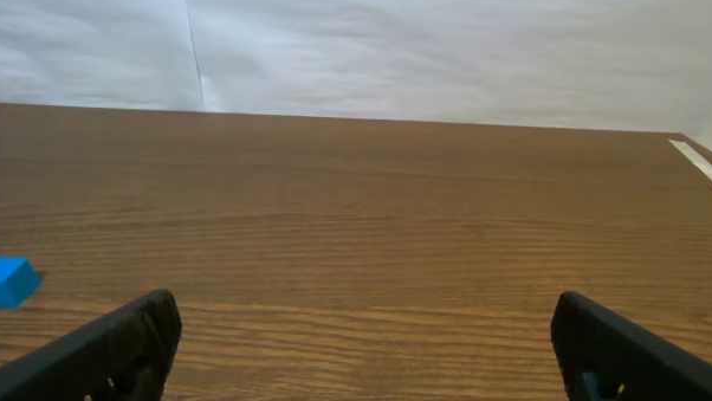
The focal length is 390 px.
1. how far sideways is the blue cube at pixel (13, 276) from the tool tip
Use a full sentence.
The horizontal offset in the image from the tool tip to the blue cube at pixel (13, 276) is 267 mm left.
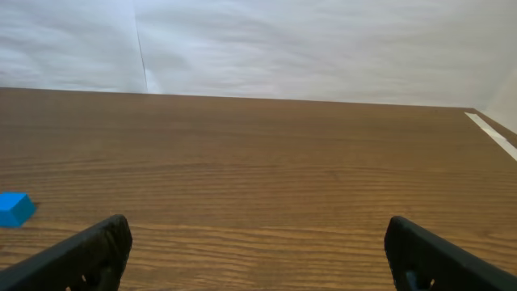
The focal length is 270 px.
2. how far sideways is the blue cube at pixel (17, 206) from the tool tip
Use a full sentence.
The horizontal offset in the image from the tool tip to the blue cube at pixel (17, 206) is 267 mm left.
